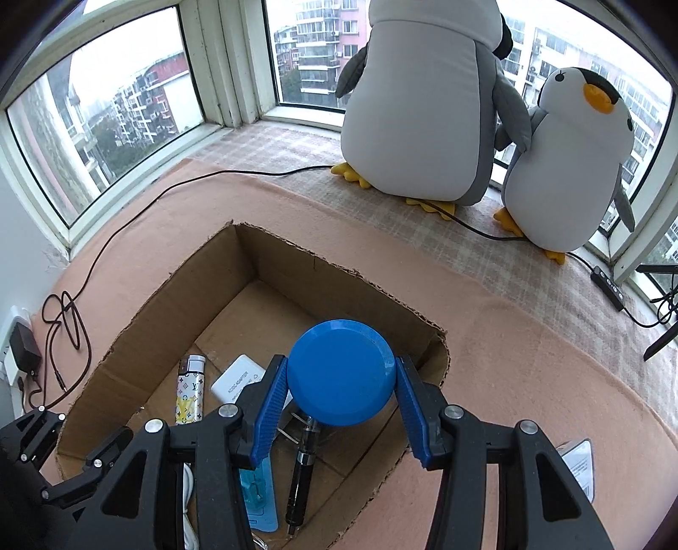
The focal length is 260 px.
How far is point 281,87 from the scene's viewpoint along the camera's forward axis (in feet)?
1.288

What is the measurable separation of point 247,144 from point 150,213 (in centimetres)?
20.3

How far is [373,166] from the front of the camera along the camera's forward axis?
25.4 cm

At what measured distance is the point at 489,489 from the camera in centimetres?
12.3

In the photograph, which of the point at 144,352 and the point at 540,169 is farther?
the point at 540,169

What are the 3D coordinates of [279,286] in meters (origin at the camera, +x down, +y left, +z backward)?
(-0.006, 0.048, -0.202)

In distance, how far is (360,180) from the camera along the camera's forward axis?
284 mm

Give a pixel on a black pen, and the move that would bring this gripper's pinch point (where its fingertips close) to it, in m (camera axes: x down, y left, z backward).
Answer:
[301,478], offset (0.072, 0.024, 0.004)

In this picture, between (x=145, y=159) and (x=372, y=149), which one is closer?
(x=372, y=149)

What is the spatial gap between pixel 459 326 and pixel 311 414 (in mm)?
142

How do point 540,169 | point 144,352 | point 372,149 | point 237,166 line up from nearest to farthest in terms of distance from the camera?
point 144,352 < point 540,169 < point 372,149 < point 237,166

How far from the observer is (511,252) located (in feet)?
0.770

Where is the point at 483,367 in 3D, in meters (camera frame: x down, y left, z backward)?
(0.057, -0.110, -0.174)

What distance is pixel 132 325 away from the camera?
134 millimetres

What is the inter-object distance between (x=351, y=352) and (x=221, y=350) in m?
0.122

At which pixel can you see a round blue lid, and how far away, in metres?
(341,372), 0.104 metres

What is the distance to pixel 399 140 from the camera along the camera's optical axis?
0.215 m

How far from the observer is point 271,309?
0.200 meters

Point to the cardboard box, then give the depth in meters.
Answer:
(178, 279), 0.154 meters

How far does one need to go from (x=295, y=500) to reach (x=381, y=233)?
0.232 metres
